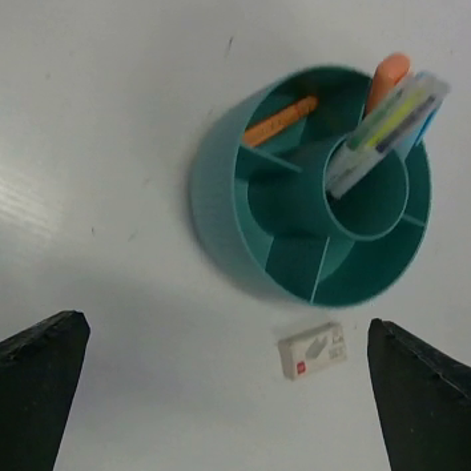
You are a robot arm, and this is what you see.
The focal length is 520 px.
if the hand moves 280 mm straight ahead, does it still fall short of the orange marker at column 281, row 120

no

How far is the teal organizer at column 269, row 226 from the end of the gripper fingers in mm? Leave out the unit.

219

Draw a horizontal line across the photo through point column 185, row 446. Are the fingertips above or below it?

above

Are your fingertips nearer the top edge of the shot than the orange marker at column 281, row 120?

no

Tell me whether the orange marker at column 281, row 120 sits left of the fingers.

no

